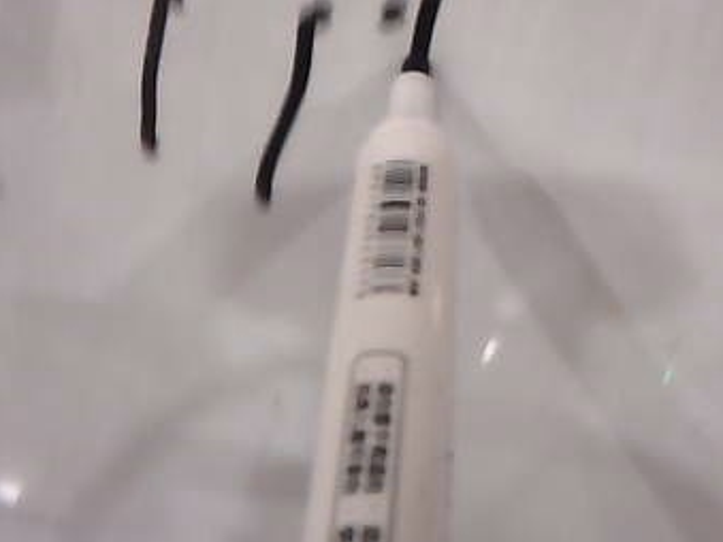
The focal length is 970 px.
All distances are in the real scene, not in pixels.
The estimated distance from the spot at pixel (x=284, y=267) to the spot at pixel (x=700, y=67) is 86 mm.
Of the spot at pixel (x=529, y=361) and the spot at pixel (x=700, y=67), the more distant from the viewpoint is the spot at pixel (x=529, y=361).
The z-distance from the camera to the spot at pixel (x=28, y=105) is 189 mm.
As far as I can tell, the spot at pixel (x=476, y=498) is 206 mm from the camera.
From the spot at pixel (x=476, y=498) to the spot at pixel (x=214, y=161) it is 89 mm.
